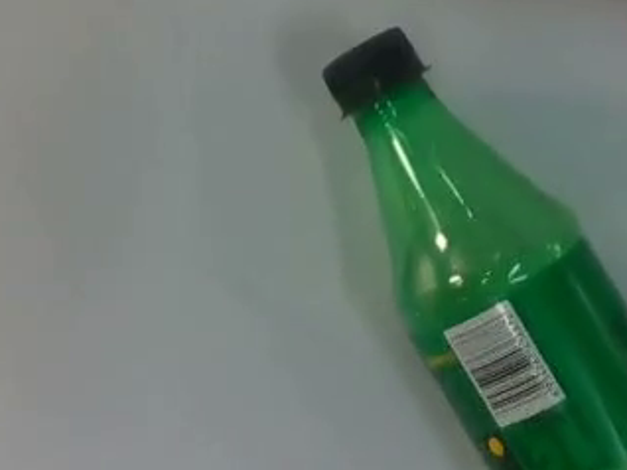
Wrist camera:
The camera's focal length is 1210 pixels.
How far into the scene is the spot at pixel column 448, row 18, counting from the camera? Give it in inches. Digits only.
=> 16.1
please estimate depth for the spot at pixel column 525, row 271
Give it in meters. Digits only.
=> 0.344
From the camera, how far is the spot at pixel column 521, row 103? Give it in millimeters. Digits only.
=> 412
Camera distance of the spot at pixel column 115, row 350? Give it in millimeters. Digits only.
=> 366
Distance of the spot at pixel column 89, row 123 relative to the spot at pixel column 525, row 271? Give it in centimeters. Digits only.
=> 13.9
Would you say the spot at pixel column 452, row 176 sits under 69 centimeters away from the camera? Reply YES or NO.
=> YES
